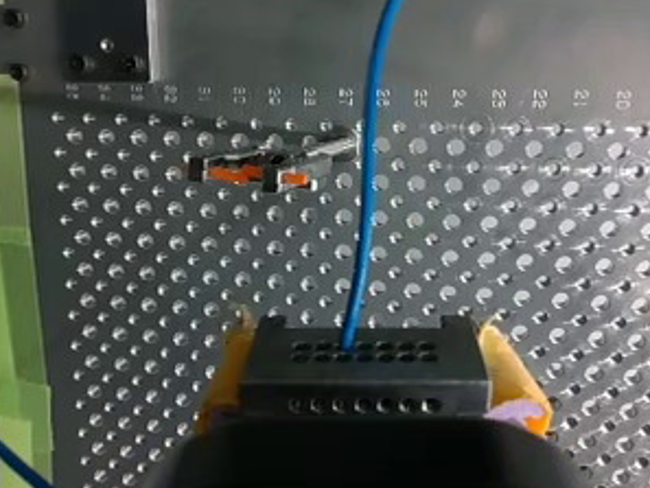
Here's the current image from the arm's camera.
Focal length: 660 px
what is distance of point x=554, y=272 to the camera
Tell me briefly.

Point x=554, y=272 lies at roughly 35 cm from the camera.

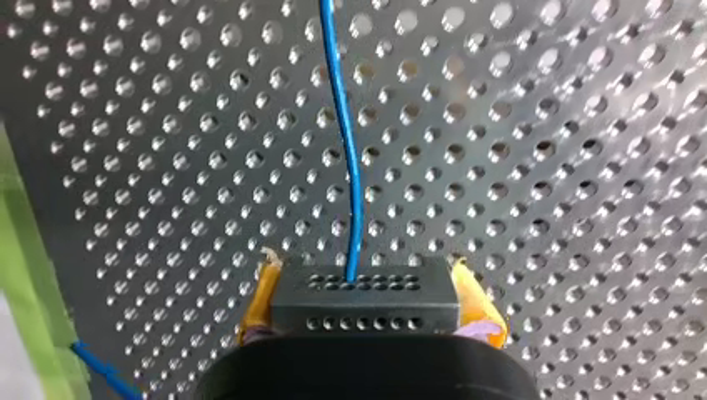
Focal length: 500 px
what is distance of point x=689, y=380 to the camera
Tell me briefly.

Point x=689, y=380 lies at roughly 28 cm from the camera.

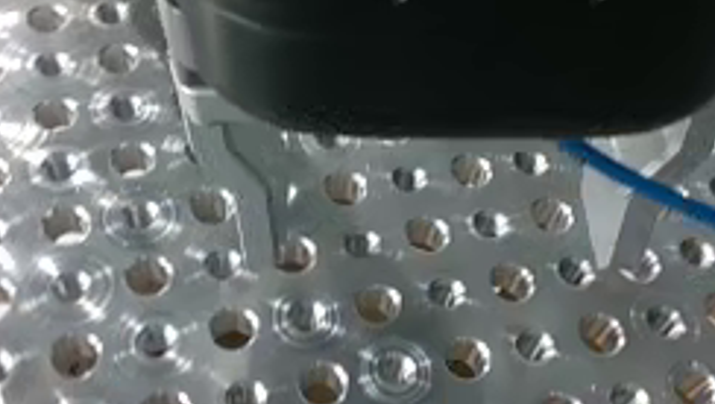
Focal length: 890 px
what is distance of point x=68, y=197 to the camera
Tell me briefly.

Point x=68, y=197 lies at roughly 18 cm from the camera.

